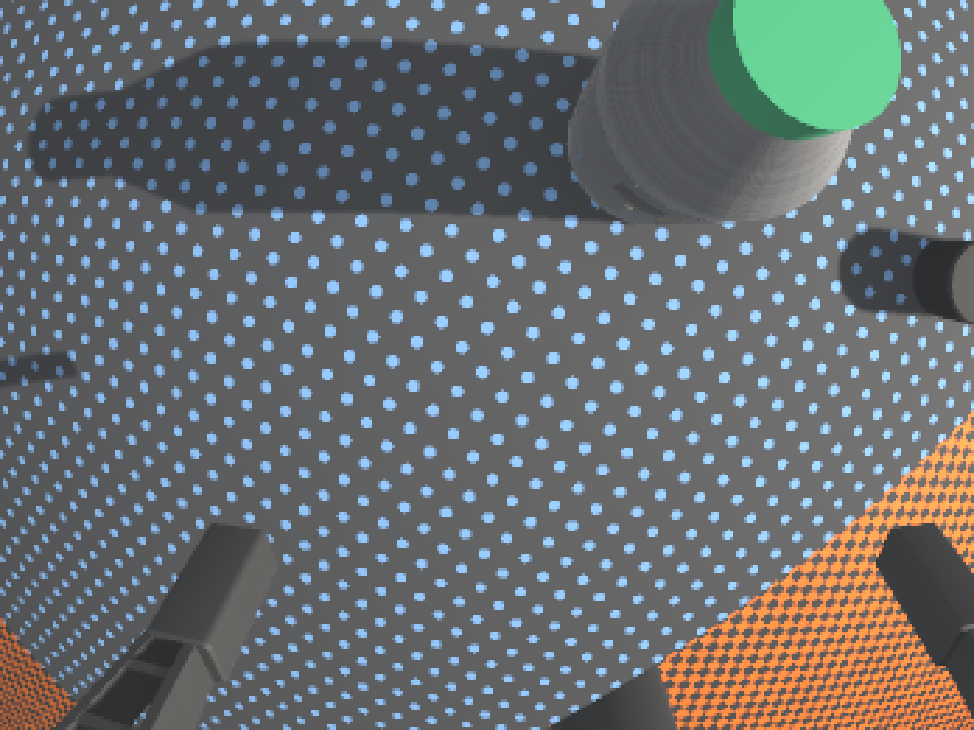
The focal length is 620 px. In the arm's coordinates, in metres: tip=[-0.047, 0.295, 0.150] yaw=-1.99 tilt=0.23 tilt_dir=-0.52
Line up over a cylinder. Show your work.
Cylinder: at (958, 281)
Spot straight below the gripper: (545, 366)
Gap right in the picture ≈ 0.151 m
Gap up in the picture ≈ 0.038 m
Picture right, in the arm's axes = (cos(yaw), sin(yaw)) = (cos(-1.99), sin(-1.99)) = (-0.407, -0.913)
Picture up, in the arm's axes = (-sin(yaw), cos(yaw)) = (0.913, -0.407)
Move = gap right · picture right + gap up · picture up = 0.151 · (-0.407, -0.913) + 0.038 · (0.913, -0.407) = (-0.027, -0.153) m
Goal = tip + move = (-0.047, 0.295) + (-0.027, -0.153) = (-0.074, 0.142) m
Length of the move = √((-0.027)² + (-0.153)²) = 0.155 m
Lined up before moving (within 0.02 m)? 0.155 ≥ 0.02, so no
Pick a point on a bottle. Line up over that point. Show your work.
Bottle: at (768, 65)
Spot straight below the gripper: (545, 366)
Gap right in the picture ≈ 0.025 m
Gap up in the picture ≈ 0.072 m
Picture right, in the arm's axes = (cos(yaw), sin(yaw)) = (cos(-1.99), sin(-1.99)) = (-0.407, -0.913)
Picture up, in the arm's axes = (-sin(yaw), cos(yaw)) = (0.913, -0.407)
Move = gap right · picture right + gap up · picture up = 0.025 · (-0.407, -0.913) + 0.072 · (0.913, -0.407) = (0.056, -0.052) m
Goal = tip + move = (-0.047, 0.295) + (0.056, -0.052) = (0.009, 0.243) m
Length of the move = √(0.056² + (-0.052)²) = 0.076 m
Lined up before moving (within 0.02 m)? 0.076 ≥ 0.02, so no
